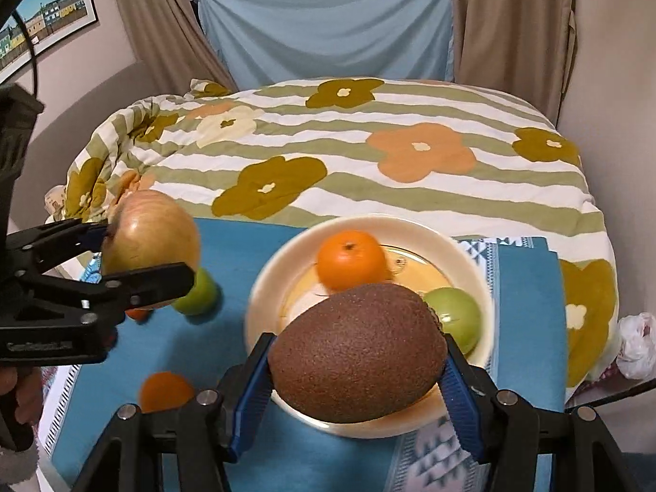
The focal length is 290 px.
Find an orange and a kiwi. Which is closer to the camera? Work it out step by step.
Orange: pixel (351, 259), depth ≈ 23.0 cm
Kiwi: pixel (356, 351), depth ≈ 8.8 cm
Comparison: 8.8 < 23.0
Answer: kiwi
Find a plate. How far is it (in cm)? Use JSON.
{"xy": [266, 283], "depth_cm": 24.9}
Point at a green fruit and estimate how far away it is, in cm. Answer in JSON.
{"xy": [456, 316], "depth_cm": 19.2}
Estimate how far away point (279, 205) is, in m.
0.621
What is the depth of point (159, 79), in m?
1.177
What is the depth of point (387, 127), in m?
0.776
